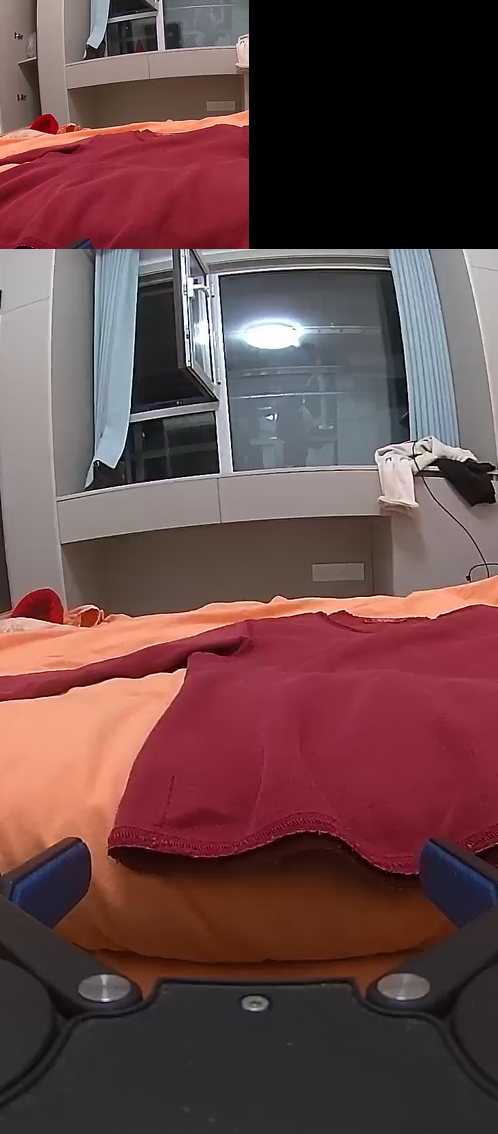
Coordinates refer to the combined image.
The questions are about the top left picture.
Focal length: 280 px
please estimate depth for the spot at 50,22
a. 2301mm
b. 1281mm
a
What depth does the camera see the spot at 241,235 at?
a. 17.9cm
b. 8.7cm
a
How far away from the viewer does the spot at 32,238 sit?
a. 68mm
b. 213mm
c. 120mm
b
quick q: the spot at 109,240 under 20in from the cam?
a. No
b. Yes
b
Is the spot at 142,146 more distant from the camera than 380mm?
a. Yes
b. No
a
